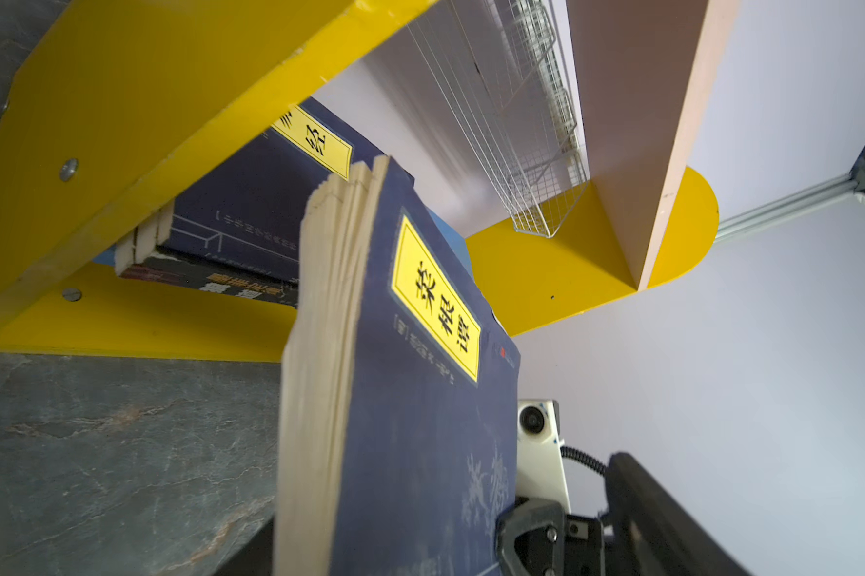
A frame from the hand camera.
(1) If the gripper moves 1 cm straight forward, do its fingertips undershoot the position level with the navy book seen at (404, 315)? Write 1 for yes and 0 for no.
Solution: 1
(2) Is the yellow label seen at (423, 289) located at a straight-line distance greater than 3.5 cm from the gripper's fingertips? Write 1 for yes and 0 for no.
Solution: 1
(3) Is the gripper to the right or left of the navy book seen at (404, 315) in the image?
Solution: Right
